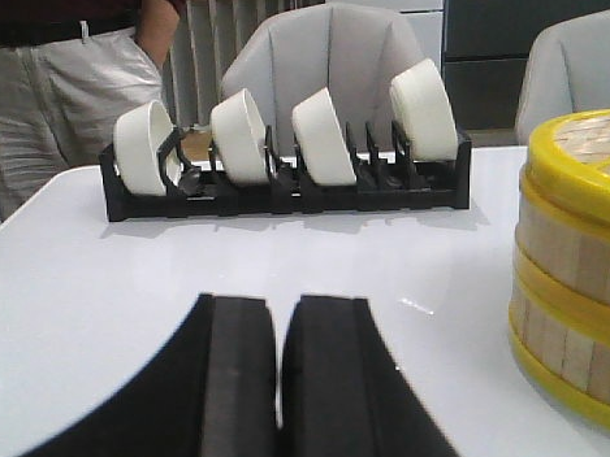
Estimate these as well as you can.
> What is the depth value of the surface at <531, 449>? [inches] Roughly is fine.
15 inches.
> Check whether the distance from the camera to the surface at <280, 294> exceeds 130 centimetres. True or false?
False
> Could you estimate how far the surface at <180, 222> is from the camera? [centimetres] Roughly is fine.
Estimated at 70 centimetres.
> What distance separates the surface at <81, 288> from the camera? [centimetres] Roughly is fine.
Depth: 56 centimetres.
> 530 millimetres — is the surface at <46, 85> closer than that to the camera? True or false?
False
